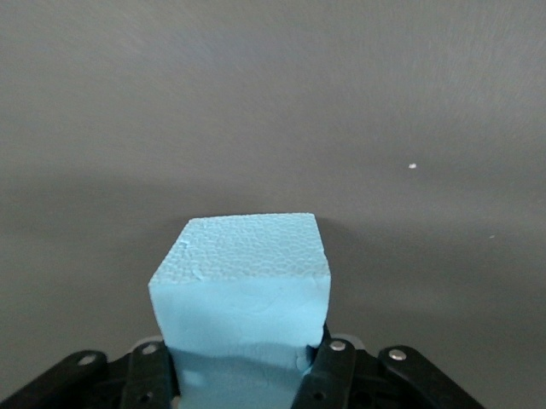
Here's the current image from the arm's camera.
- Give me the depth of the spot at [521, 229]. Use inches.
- Depth: 6.7 in.
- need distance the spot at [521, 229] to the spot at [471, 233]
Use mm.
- Roughly 25 mm.
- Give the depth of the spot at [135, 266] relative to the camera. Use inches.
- The camera is 7.2 in from the spot at [135, 266].
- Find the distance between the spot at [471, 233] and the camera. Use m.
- About 0.171 m from the camera.
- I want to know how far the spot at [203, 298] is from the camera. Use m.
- Roughly 0.109 m from the viewpoint.
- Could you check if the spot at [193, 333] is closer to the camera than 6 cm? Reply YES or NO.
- NO
